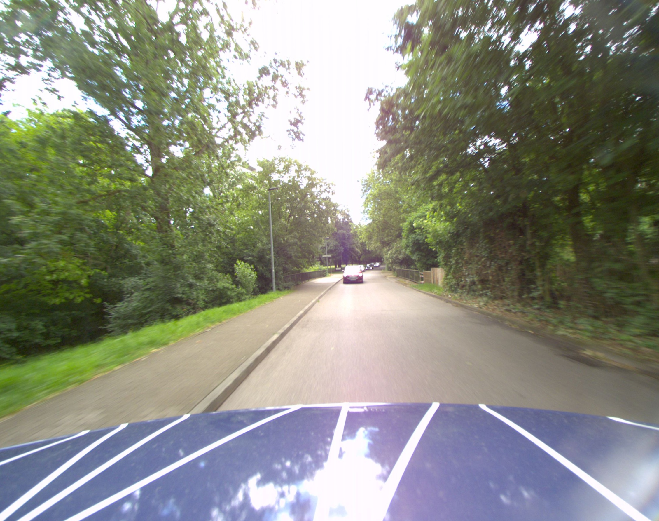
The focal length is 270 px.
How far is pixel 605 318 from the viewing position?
488 centimetres

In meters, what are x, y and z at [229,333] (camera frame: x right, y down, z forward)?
(-2.47, 1.82, 6.73)

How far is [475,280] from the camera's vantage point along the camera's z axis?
9.66 meters

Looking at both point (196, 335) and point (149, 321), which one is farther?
point (149, 321)

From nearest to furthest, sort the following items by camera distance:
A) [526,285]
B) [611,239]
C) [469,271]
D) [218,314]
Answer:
[611,239] < [526,285] < [218,314] < [469,271]

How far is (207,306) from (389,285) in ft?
43.7

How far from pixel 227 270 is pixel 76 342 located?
1017cm

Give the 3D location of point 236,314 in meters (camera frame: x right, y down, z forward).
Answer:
(-3.02, 1.77, 8.86)

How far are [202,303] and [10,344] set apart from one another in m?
9.88

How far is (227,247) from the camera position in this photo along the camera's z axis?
1788 cm

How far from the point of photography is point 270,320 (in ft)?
26.8

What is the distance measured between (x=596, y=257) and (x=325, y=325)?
21.1 feet

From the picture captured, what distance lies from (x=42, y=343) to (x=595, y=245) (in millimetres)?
22871

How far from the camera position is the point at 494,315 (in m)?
7.46

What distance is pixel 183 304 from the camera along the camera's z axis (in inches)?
481

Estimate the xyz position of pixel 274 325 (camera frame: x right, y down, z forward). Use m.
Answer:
(-1.49, 1.80, 7.34)

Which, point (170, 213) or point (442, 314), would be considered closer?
point (442, 314)

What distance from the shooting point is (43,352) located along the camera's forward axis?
15225mm

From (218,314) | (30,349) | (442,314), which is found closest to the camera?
(442,314)

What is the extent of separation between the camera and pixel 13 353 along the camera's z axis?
44.5 ft

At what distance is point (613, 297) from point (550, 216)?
201 cm

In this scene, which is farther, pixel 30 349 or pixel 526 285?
pixel 30 349

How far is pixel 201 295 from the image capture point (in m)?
12.8
